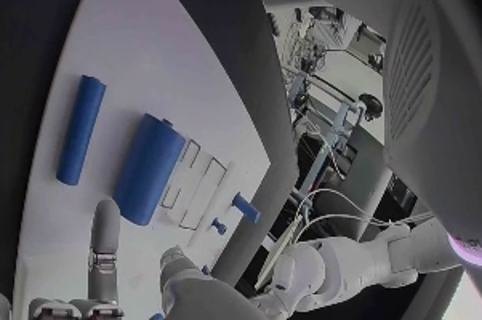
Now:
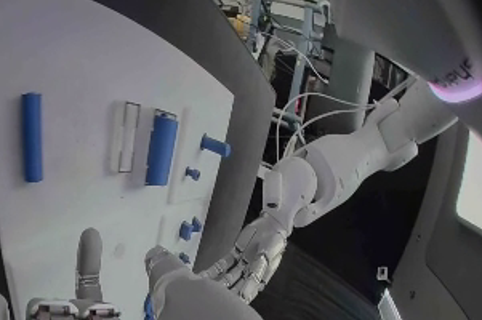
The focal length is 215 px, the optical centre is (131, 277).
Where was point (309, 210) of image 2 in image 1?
[312, 299]
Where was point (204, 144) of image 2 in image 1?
[235, 201]
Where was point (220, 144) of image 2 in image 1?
[247, 206]
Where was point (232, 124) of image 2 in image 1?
[260, 189]
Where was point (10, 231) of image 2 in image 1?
[31, 224]
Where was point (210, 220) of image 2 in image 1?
[215, 270]
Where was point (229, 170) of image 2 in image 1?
[244, 231]
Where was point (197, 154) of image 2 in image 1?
[227, 209]
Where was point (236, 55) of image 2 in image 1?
[283, 127]
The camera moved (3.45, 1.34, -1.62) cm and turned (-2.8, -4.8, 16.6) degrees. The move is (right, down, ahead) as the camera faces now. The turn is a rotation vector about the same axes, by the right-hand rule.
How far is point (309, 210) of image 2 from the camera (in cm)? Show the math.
Match in image 1: (312, 299)
Lens distortion: too large to triangulate
Estimated depth ≈ 32.2 cm
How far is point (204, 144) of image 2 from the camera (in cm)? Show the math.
Match in image 1: (235, 201)
Lens distortion: too large to triangulate
Estimated depth ≈ 29.1 cm
